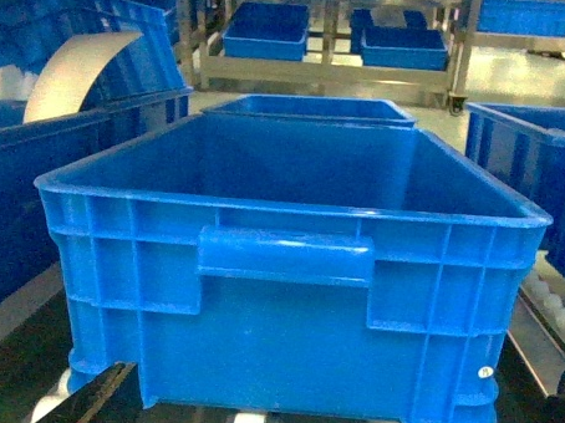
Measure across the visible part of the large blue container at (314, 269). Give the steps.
Actual size ≈ 29.7 cm
Edges: (59, 245), (517, 289)
Apparent size = √((517 − 59)² + (289 − 245)²) = 460 px
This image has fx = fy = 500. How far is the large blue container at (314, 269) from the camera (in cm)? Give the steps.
Distance = focal length × actual size / apparent size = 500 × 29.7 / 460 = 32.3 cm
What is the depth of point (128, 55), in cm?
85.8
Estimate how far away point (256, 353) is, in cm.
34.6
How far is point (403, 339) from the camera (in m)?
0.33
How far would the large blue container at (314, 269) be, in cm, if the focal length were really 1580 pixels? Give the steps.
Distance = focal length × actual size / apparent size = 1580 × 29.7 / 460 = 102.0 cm
